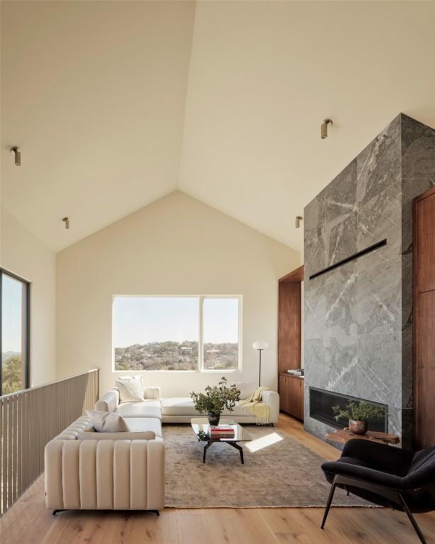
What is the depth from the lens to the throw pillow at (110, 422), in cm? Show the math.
Edge pixels: (89, 421), (126, 423)
Physical size across the line of sight ≈ 31.0 cm
Size in pixels = sqrt((126 - 89)^2 + (423 - 421)^2) = 37 px
Focal length ≈ 480 px
Depth = focal length * physical size / size in pixels = 480 * 31.0 / 37 = 402.2 cm
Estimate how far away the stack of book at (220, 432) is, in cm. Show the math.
Edge pixels: (209, 432), (235, 431)
Physical size across the line of sight ≈ 28.0 cm
Size in pixels = sqrt((235 - 209)^2 + (432 - 431)^2) = 26 px
Depth = focal length * physical size / size in pixels = 480 * 28.0 / 26 = 516.9 cm
